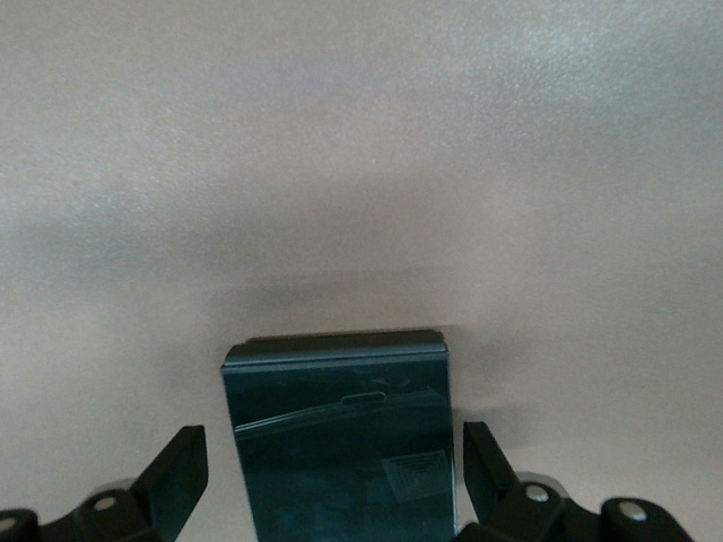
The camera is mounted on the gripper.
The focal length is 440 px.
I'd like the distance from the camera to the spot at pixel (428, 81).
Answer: Roughly 0.123 m.
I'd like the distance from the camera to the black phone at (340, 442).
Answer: Roughly 0.133 m.
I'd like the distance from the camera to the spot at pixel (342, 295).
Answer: Roughly 0.142 m.
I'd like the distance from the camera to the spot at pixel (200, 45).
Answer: Roughly 0.123 m.
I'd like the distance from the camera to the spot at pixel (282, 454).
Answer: Roughly 0.135 m.
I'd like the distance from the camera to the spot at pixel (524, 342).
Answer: Roughly 0.143 m.
